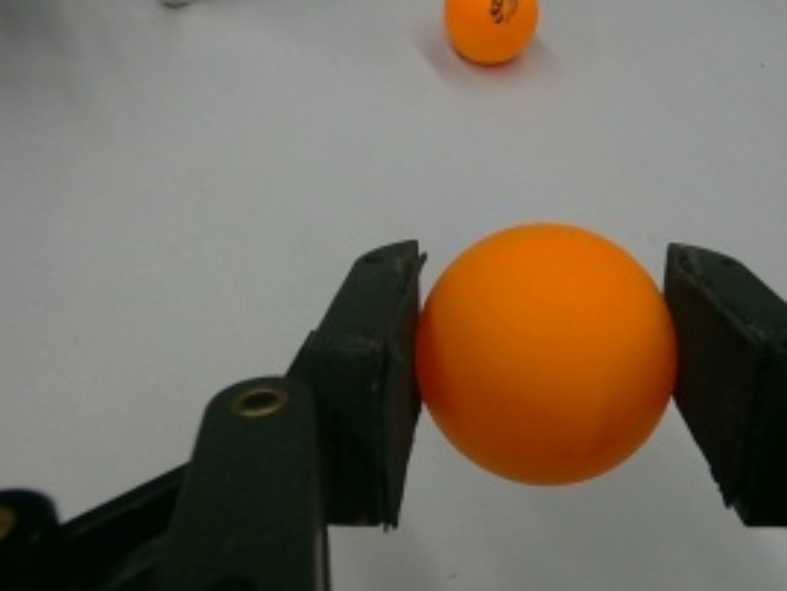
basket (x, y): Basket not visible
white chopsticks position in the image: White chopsticks not visible
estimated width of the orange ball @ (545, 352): 1.4 inches
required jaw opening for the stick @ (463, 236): No stick in view
